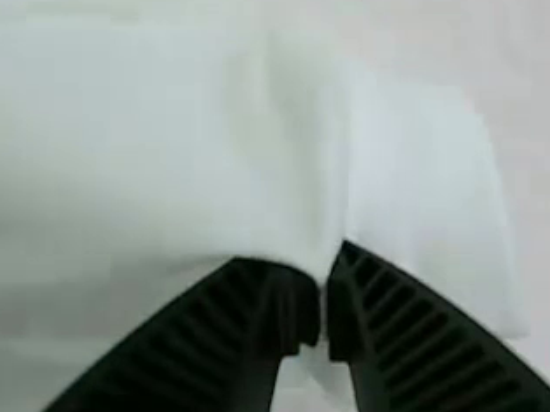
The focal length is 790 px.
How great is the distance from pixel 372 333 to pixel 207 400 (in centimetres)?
2.3

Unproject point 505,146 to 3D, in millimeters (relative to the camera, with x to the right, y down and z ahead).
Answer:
(73, -19, 245)

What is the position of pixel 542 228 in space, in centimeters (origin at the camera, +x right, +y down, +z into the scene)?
(8.6, 0.8, 25.0)

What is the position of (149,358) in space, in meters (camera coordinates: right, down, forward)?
(-0.015, 0.018, 0.101)

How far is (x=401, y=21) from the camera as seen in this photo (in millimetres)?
243

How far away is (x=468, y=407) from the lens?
0.090 m

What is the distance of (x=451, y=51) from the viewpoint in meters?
0.242

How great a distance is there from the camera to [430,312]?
0.107 meters

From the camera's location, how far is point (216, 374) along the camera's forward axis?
0.321ft

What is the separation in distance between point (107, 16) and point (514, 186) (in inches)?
5.62

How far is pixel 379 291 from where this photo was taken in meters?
0.114

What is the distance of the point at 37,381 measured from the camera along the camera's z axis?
30.5 centimetres

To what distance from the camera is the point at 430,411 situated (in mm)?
90

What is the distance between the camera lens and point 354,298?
0.113 metres
